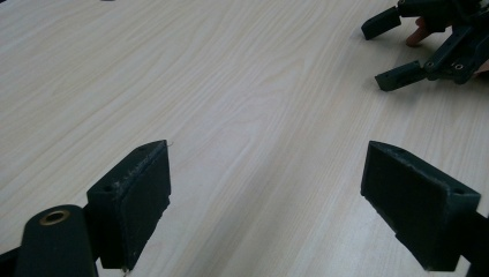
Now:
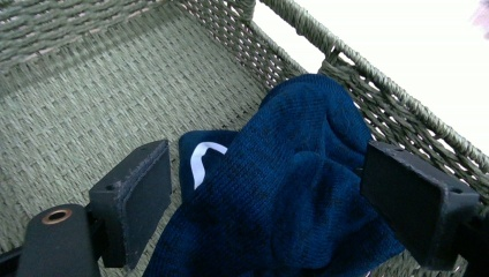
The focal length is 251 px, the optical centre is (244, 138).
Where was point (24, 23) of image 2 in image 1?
out of view
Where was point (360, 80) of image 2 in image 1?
out of view
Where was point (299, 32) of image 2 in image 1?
out of view
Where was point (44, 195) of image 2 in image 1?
out of view
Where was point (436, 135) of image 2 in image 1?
out of view
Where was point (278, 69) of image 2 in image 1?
out of view
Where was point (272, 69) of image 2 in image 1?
out of view
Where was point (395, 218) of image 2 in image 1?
on the gripper
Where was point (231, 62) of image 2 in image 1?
out of view
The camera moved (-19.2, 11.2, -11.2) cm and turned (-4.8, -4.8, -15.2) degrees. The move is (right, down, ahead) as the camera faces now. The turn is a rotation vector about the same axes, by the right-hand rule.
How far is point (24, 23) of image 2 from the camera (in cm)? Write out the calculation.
In image 1: out of view, so can't triangulate
Depth ≈ 24.7 cm
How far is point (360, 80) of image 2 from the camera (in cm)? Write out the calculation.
In image 1: out of view, so can't triangulate
Depth ≈ 17.5 cm
